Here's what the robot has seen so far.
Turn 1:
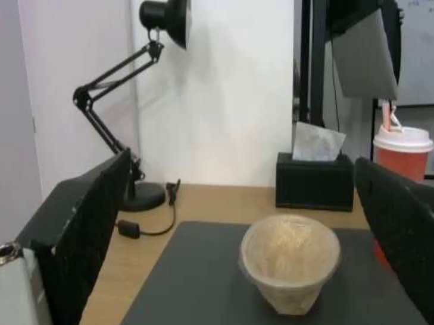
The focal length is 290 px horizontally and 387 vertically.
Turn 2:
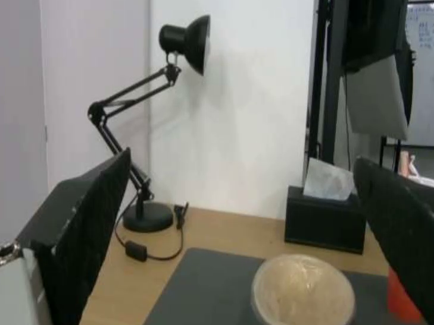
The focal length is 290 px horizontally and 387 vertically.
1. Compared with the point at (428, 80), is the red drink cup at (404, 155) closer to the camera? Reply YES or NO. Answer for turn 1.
YES.
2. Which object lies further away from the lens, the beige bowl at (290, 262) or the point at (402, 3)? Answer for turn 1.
As for the beige bowl at (290, 262) and the point at (402, 3), the farther away is the point at (402, 3).
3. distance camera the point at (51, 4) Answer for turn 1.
From the lens, the point at (51, 4) is about 99.2 centimetres away.
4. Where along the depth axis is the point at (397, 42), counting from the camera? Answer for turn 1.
The estimated depth of the point at (397, 42) from the camera is 187.7 centimetres.
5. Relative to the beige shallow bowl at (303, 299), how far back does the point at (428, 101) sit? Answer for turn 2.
Depth-wise, the point at (428, 101) exceeds the beige shallow bowl at (303, 299) by 199.5 centimetres.
